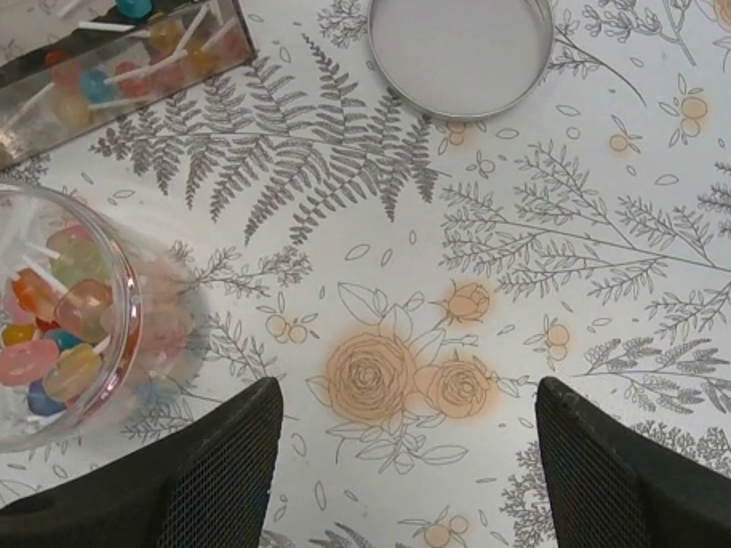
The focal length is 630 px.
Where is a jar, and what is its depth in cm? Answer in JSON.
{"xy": [51, 321], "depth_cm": 23.9}
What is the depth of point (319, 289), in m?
0.29
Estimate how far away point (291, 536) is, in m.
0.28
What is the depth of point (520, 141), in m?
0.30
